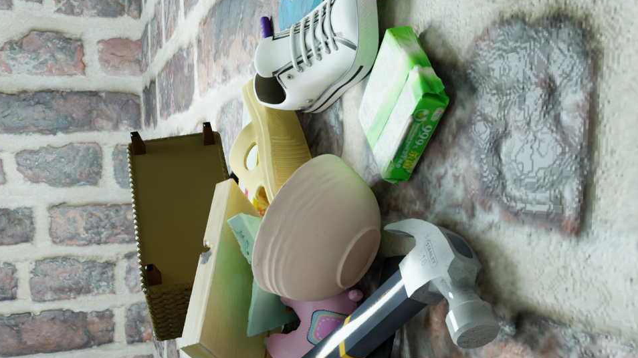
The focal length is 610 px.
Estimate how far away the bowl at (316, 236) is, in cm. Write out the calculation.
Edges: (320, 155), (320, 301)
Actual size ≈ 14.3 cm
Size in the image = 301 - 155 = 146 px
Distance from the camera = focal length * actual size / size in the image = 610 * 14.3 / 146 = 59.7 cm
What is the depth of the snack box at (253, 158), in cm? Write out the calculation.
Edges: (243, 104), (255, 208)
Actual size ≈ 16.1 cm
Size in the image = sqrt((255 - 243)^2 + (208 - 104)^2) = 105 px
Distance from the camera = focal length * actual size / size in the image = 610 * 16.1 / 105 = 93.5 cm
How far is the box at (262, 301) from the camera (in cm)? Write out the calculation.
Edges: (249, 214), (269, 331)
Actual size ≈ 14.1 cm
Size in the image = sqrt((269 - 249)^2 + (331 - 214)^2) = 119 px
Distance from the camera = focal length * actual size / size in the image = 610 * 14.1 / 119 = 72.3 cm
